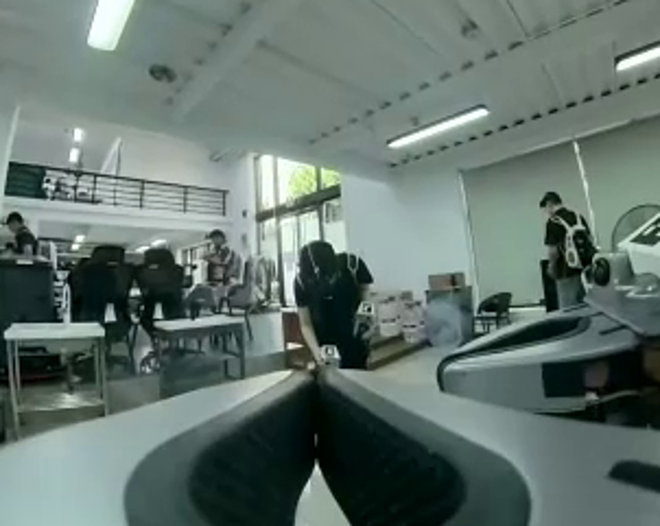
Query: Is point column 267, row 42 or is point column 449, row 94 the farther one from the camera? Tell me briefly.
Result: Point column 449, row 94, by depth.
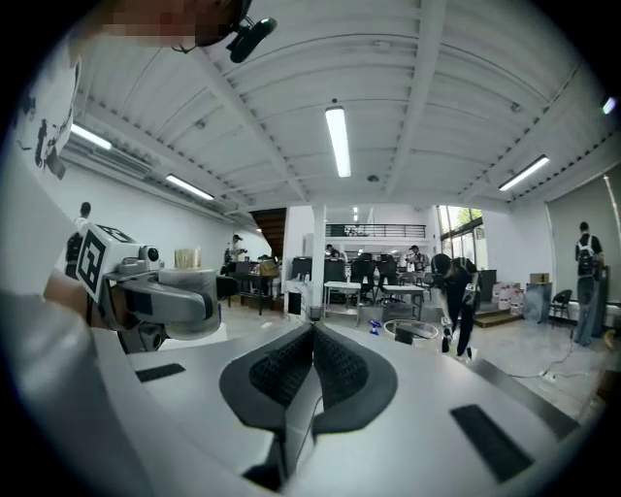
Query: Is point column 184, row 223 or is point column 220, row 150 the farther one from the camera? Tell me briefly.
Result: Point column 184, row 223, by depth.
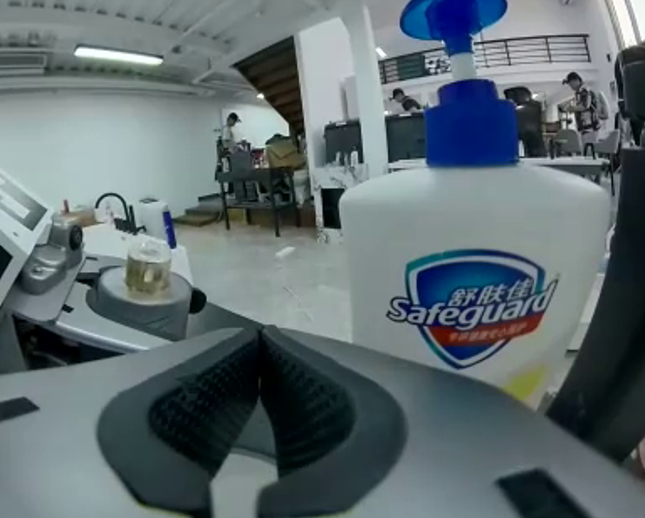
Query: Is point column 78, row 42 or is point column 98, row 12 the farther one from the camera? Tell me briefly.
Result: Point column 78, row 42, by depth.
